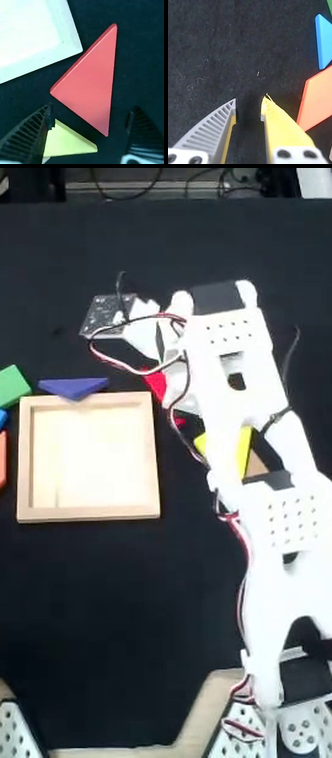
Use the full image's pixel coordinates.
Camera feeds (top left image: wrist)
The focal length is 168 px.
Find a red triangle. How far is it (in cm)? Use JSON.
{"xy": [91, 89], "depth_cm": 14.2}
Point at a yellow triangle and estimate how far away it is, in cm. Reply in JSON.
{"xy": [67, 142], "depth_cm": 16.5}
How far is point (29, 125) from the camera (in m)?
0.10
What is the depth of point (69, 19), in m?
0.12
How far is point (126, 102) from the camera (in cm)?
15.2
